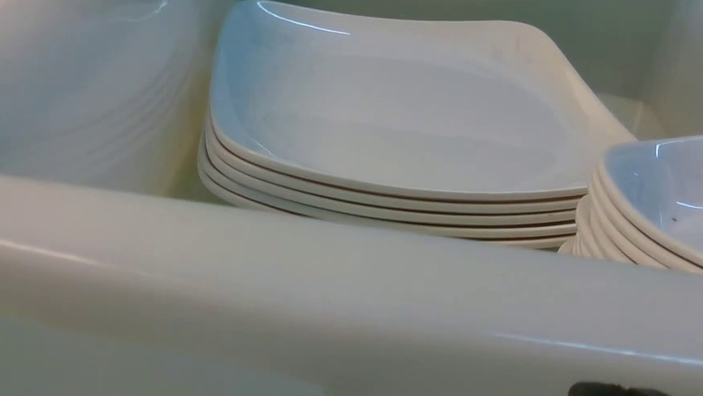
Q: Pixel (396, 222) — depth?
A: About 35.6cm.
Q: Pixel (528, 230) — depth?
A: About 36.2cm.
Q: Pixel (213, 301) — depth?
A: About 12.4cm.
